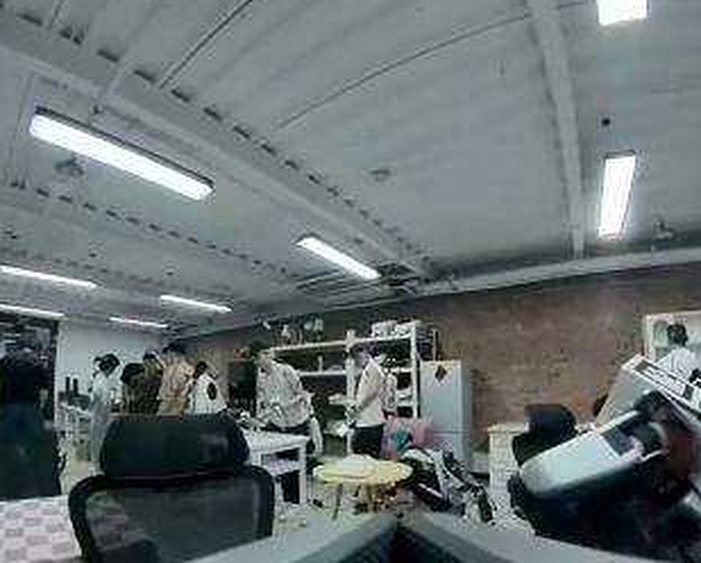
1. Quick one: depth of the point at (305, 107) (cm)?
Around 217.2 cm.
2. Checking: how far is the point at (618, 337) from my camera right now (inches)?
Around 127.5 in.
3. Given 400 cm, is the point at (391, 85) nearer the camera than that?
Yes.
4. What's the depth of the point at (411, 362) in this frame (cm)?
Around 402.9 cm.
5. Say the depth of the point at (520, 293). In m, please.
Around 4.077 m.
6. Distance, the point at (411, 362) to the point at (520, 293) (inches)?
Around 65.7 in.
